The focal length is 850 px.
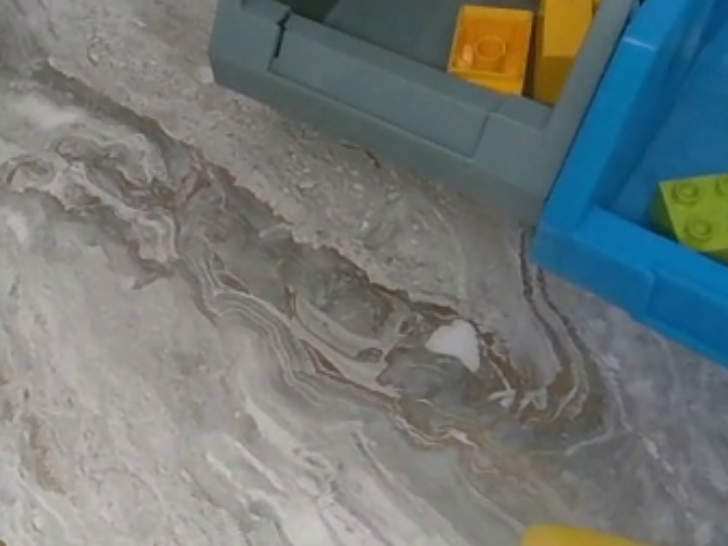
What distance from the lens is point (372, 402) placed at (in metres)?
0.326

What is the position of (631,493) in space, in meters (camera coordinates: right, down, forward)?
(0.092, 0.077, 0.309)

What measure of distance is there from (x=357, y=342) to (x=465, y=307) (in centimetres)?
4.5

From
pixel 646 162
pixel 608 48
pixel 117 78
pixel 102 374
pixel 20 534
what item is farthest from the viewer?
pixel 117 78

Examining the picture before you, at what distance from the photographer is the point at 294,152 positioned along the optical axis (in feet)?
1.244

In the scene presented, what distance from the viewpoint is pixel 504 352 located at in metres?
0.334

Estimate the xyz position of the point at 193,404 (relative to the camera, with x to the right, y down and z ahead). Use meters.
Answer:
(-0.067, 0.052, 0.328)

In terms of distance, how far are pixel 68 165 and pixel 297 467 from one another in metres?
0.180

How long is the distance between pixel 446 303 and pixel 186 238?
0.114 meters

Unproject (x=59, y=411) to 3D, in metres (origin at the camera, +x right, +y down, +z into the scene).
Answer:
(-0.122, 0.056, 0.328)

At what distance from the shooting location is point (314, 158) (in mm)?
377

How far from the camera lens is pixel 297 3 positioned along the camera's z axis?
37.6 centimetres

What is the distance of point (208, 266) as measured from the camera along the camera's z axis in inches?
13.97

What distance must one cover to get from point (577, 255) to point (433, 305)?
0.066 m

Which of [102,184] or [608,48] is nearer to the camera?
[608,48]

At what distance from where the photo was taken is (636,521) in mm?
305

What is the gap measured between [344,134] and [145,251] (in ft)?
0.326

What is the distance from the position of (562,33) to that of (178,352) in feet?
0.674

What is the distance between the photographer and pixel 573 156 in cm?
27.9

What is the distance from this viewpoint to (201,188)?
1.222 ft

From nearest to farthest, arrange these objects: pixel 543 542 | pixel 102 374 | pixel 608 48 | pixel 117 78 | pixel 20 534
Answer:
pixel 543 542
pixel 608 48
pixel 20 534
pixel 102 374
pixel 117 78
